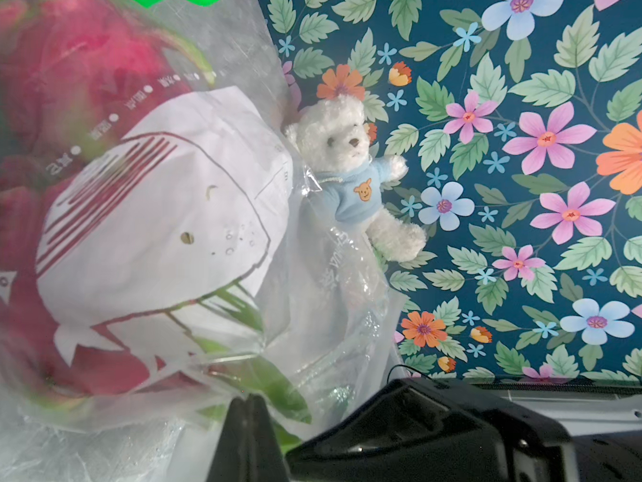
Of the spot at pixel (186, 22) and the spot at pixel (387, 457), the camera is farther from the spot at pixel (186, 22).
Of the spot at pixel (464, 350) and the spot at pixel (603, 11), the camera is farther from the spot at pixel (464, 350).
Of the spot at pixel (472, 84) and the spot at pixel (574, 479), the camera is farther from the spot at pixel (472, 84).
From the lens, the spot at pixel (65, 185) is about 95 mm away.
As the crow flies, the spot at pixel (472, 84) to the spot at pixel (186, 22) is 458 mm.
